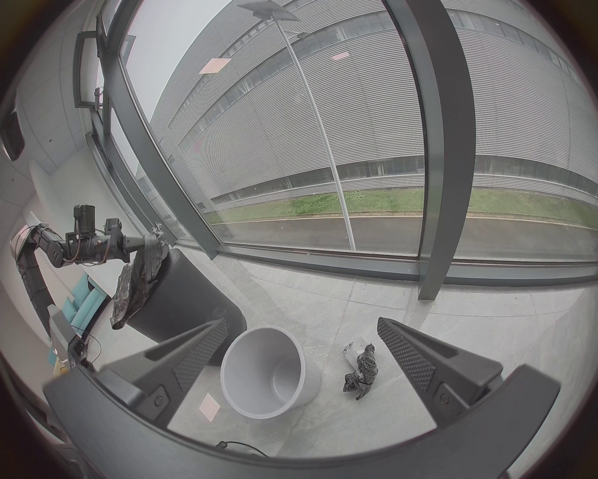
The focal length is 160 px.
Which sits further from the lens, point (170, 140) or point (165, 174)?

point (165, 174)

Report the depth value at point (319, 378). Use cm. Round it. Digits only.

41

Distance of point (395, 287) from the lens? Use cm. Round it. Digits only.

57

